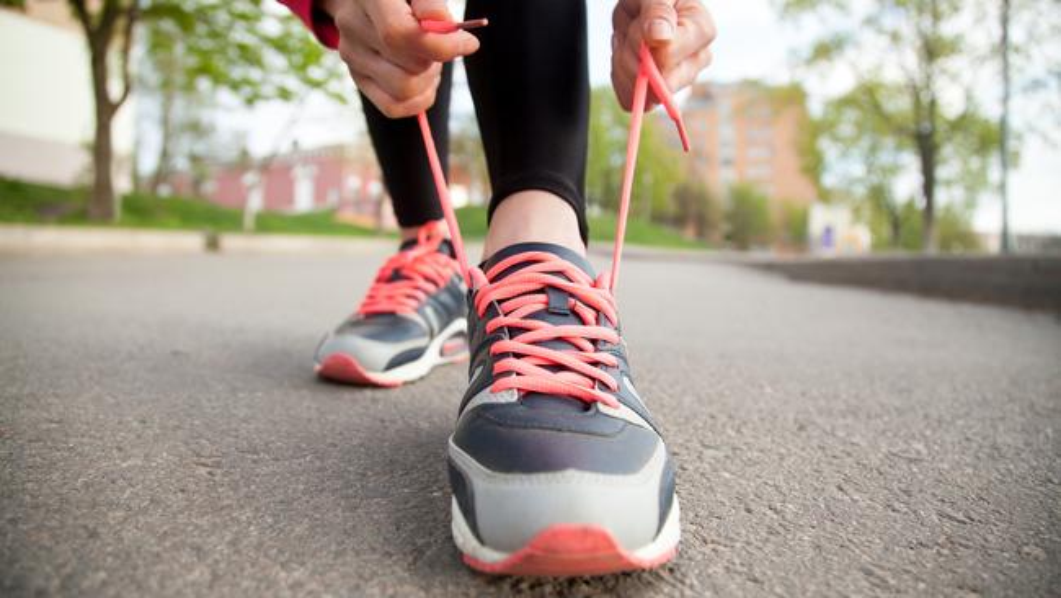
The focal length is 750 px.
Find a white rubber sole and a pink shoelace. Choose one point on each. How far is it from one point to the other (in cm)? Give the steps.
White rubber sole: pixel (567, 559), depth ≈ 30.1 cm
Pink shoelace: pixel (560, 276), depth ≈ 42.1 cm
Offset in the image plane ≈ 11.7 cm
Depth offset = 42.1 - 30.1 = 12.0 cm
Straight-line distance = √(offset in the image plane² + depth offset²) = √(11.7² + 12.0²) = 16.8 cm
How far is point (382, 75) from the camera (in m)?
0.418
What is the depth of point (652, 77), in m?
0.413
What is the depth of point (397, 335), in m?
0.592
